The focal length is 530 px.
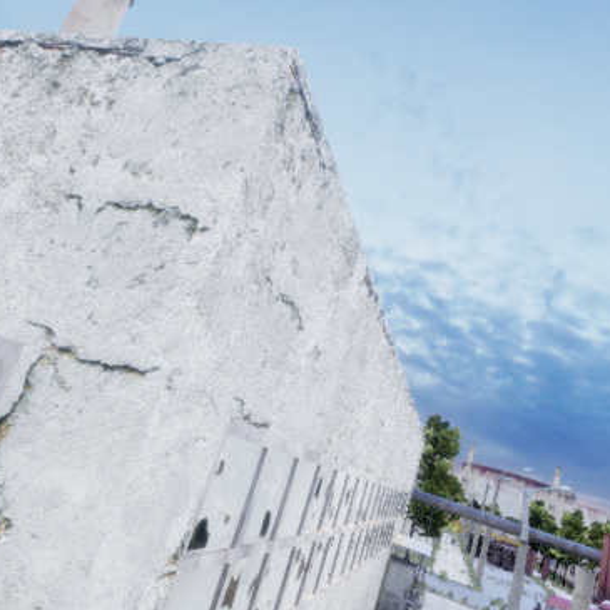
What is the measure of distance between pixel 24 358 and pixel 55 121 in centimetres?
212

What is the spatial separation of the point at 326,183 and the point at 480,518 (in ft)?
85.0

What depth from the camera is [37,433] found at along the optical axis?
358 centimetres

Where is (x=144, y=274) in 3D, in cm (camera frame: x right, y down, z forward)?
(-115, -22, 381)

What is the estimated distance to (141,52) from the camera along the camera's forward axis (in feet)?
15.2

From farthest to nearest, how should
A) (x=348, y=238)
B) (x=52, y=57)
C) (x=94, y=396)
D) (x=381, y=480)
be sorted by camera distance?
1. (x=381, y=480)
2. (x=348, y=238)
3. (x=52, y=57)
4. (x=94, y=396)

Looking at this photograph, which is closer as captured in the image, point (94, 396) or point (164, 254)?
point (94, 396)

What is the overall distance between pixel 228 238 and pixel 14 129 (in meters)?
2.42

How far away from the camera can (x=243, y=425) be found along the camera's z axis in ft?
16.2

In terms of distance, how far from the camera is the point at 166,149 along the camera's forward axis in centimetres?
417

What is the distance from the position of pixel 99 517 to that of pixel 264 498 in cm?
2724

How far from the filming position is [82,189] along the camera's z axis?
4.24 meters

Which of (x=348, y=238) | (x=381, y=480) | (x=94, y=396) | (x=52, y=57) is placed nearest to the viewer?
(x=94, y=396)

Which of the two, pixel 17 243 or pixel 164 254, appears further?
pixel 17 243

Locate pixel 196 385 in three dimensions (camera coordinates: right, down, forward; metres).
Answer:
(-0.79, 0.58, 3.87)

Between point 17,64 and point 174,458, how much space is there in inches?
156

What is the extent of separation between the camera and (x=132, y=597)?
12.1 ft

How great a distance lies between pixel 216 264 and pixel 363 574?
48.4 ft

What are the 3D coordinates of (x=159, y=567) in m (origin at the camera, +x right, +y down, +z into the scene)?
(-1.08, 1.95, 3.95)

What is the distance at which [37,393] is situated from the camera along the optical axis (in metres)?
3.68

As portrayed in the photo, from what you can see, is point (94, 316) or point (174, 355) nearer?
point (174, 355)

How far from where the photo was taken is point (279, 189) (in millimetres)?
4480

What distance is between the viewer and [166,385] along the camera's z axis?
349 cm
